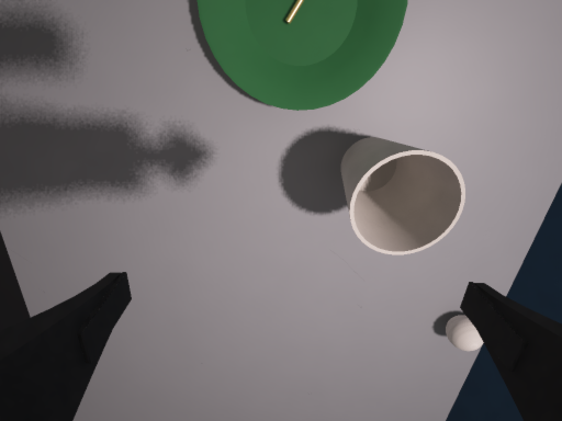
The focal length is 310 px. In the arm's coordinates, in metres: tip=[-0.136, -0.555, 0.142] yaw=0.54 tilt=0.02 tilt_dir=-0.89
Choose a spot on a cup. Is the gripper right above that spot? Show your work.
Cup: at (401, 195)
Where the gripper would land: (283, 136)
Offset right in the image ≈ 0.115 m
Offset up in the image ≈ -0.045 m
Image right, in the arm's axes = (cos(yaw), sin(yaw)) = (cos(0.54), sin(0.54)) = (0.858, 0.514)
Image up, in the arm's axes = (-sin(yaw), cos(yaw)) = (-0.514, 0.858)
Move = offset right × image right + offset up × image up = 0.115 × (0.858, 0.514) + (-0.045) × (-0.514, 0.858) = (0.122, 0.021) m
Target = tip + move = (-0.136, -0.555) + (0.122, 0.021) = (-0.014, -0.534) m
Length of the move = √(0.122² + 0.021²) = 0.124 m
Lined up (within 0.02 m)? 0.124 ≥ 0.02, so no
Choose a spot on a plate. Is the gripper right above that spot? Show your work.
Plate: at (301, 48)
Where the gripper would land: (283, 136)
Offset right in the image ≈ 0.012 m
Offset up in the image ≈ 0.078 m
Image right, in the arm's axes = (cos(yaw), sin(yaw)) = (cos(0.54), sin(0.54)) = (0.858, 0.514)
Image up, in the arm's axes = (-sin(yaw), cos(yaw)) = (-0.514, 0.858)
Move = offset right × image right + offset up × image up = 0.012 × (0.858, 0.514) + 0.078 × (-0.514, 0.858) = (-0.030, 0.073) m
Target = tip + move = (-0.136, -0.555) + (-0.030, 0.073) = (-0.166, -0.482) m
Length of the move = √((-0.030)² + 0.073²) = 0.079 m
Lined up (within 0.02 m)? 0.079 ≥ 0.02, so no
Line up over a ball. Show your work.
Ball: at (463, 333)
Where the gripper would land: (283, 136)
Offset right in the image ≈ 0.230 m
Offset up in the image ≈ -0.223 m
Image right, in the arm's axes = (cos(yaw), sin(yaw)) = (cos(0.54), sin(0.54)) = (0.858, 0.514)
Image up, in the arm's axes = (-sin(yaw), cos(yaw)) = (-0.514, 0.858)
Move = offset right × image right + offset up × image up = 0.230 × (0.858, 0.514) + (-0.223) × (-0.514, 0.858) = (0.312, -0.073) m
Target = tip + move = (-0.136, -0.555) + (0.312, -0.073) = (0.176, -0.628) m
Length of the move = √(0.312² + (-0.073)²) = 0.320 m
Lined up before moving (within 0.02 m)? 0.320 ≥ 0.02, so no
